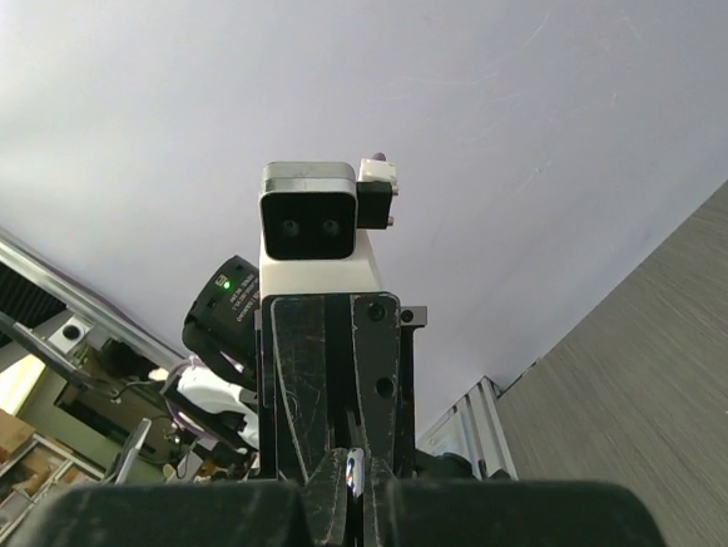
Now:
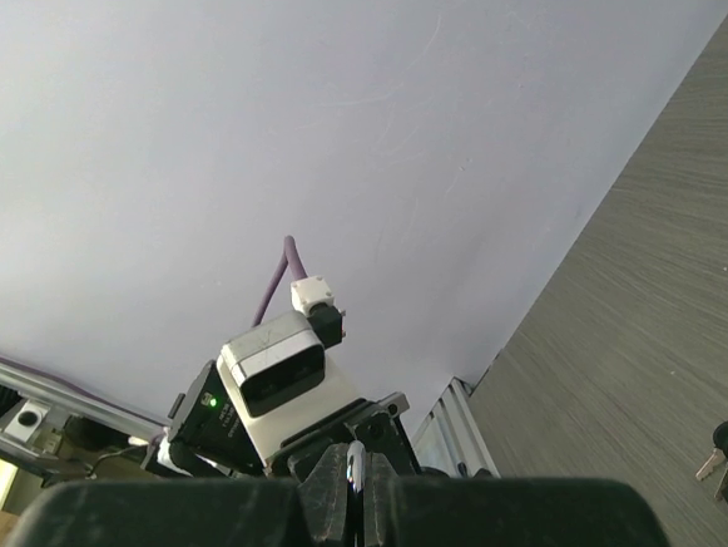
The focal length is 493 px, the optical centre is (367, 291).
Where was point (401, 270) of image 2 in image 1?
[458, 259]
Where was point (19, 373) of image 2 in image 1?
[70, 287]
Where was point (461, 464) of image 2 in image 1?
[481, 462]
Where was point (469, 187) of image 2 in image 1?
[544, 189]
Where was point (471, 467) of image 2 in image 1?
[490, 466]
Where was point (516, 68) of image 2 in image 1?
[620, 76]
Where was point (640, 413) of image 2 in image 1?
[684, 446]
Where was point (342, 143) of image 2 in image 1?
[428, 121]
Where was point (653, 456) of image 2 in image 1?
[691, 490]
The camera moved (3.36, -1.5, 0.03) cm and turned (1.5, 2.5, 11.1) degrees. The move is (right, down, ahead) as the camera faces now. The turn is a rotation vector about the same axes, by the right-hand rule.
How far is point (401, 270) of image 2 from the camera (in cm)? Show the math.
In image 1: (458, 259)
Lens distortion: small
Corrected for the turn = (458, 259) rotated by (-1.5, -2.5, -11.1) degrees = (429, 257)
Disparity in x = 429 − 401 = 28 px
Pixels from centre = 429 − 367 = 62 px
Depth = (focal length × move right − pixels from centre × move ahead) ÷ disparity = (493 × 3.36 − 62 × 0.03) ÷ 28 = (1656.48 − 1.86) ÷ 28 = 1654.62 ÷ 28 = 59.1 cm
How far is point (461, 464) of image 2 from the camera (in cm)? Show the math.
In image 1: (481, 462)
Lens distortion: small
Corrected for the turn = (481, 462) rotated by (-1.5, -2.5, -11.1) degrees = (491, 451)
Disparity in x = 491 − 461 = 30 px
Pixels from centre = 491 − 367 = 124 px
Depth = (focal length × move right − pixels from centre × move ahead) ÷ disparity = (493 × 3.36 − 124 × 0.03) ÷ 30 = (1656.48 − 3.72) ÷ 30 = 1652.76 ÷ 30 = 55.1 cm
